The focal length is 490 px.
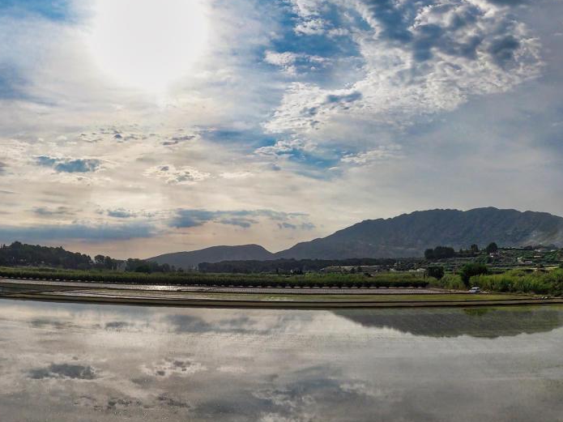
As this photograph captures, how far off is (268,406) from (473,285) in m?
68.1

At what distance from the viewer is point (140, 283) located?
250 ft

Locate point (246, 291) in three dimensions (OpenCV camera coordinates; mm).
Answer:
(-4715, 10681, 64397)

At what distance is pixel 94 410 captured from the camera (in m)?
13.3

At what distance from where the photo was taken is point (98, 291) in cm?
5485

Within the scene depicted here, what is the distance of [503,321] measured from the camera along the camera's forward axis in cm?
3792

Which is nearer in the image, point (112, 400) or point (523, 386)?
point (112, 400)

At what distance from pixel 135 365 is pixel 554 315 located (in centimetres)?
3623

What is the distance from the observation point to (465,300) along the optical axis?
54.2m

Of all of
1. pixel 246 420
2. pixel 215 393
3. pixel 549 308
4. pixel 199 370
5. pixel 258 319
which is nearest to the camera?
pixel 246 420

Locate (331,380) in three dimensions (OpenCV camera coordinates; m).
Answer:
(1.75, 6.10, 17.87)

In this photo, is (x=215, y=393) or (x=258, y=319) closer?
(x=215, y=393)

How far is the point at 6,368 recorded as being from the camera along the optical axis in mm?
17570

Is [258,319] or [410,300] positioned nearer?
[258,319]

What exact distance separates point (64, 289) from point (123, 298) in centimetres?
1468

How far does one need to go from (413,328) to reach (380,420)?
20.2 meters

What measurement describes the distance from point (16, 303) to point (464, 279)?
6356 centimetres

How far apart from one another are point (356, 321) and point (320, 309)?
8.12 metres

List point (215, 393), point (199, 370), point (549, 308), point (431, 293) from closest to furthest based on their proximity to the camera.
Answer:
point (215, 393) → point (199, 370) → point (549, 308) → point (431, 293)

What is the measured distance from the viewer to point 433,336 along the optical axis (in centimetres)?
2931

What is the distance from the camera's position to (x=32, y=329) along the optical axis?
87.6ft

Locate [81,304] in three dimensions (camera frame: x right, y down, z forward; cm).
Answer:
(-1730, 814, 4080)

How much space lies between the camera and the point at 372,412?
46.6 feet
